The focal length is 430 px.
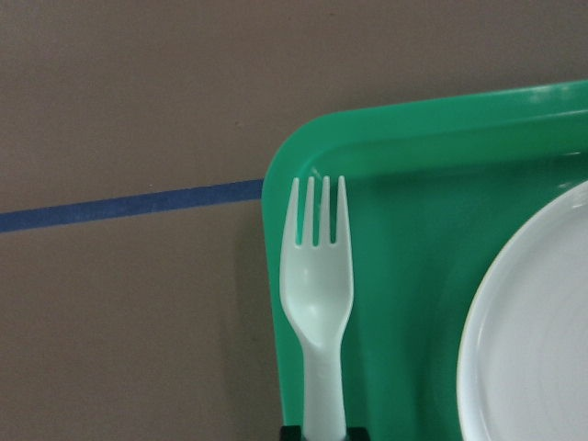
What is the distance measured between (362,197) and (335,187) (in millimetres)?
15

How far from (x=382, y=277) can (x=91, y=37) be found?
193mm

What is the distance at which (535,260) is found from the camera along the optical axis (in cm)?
18.9

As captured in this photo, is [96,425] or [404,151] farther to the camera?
[96,425]

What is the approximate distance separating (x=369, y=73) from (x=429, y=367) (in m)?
0.144

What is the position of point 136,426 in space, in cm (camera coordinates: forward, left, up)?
(21.0, 7.8, -10.1)

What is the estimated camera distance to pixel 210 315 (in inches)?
8.24

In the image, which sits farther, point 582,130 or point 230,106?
point 230,106

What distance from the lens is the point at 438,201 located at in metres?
0.202

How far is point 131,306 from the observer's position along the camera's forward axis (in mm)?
213

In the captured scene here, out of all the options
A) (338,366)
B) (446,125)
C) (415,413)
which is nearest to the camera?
(338,366)

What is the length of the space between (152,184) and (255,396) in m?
0.116

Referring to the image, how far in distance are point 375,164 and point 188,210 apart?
0.094 meters

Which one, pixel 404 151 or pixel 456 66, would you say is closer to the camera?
pixel 404 151

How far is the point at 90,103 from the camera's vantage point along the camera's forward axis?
220 mm

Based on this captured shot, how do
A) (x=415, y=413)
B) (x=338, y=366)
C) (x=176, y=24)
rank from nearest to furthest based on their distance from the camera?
1. (x=338, y=366)
2. (x=415, y=413)
3. (x=176, y=24)

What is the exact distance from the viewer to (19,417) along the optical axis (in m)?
0.215

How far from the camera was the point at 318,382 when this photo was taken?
0.447 ft

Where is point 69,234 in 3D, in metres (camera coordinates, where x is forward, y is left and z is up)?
(0.217, 0.115, -0.006)

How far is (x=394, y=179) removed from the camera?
8.03 inches

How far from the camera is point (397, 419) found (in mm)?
198

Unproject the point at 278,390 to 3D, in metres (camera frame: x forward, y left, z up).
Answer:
(0.205, 0.007, -0.081)
